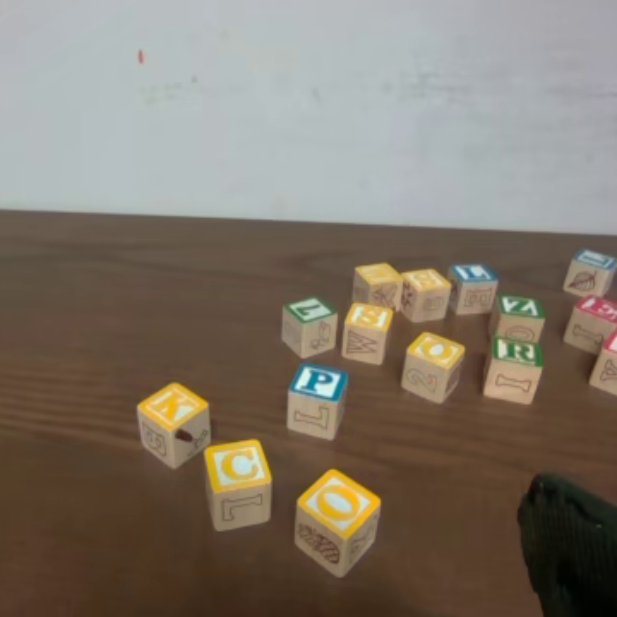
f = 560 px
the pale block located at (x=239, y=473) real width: 1.3in
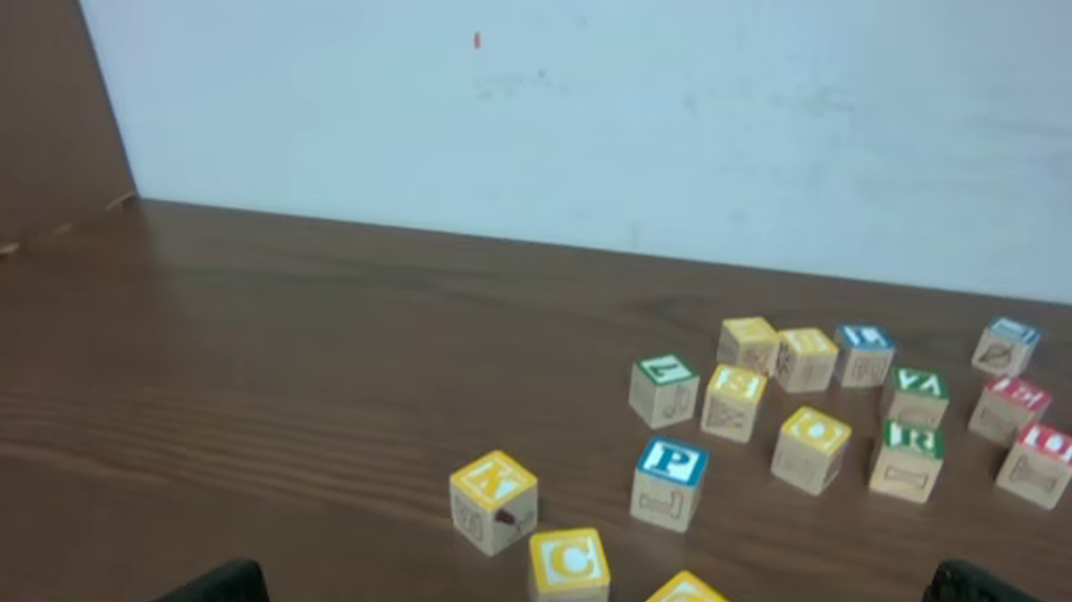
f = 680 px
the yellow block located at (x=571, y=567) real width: 1.1in
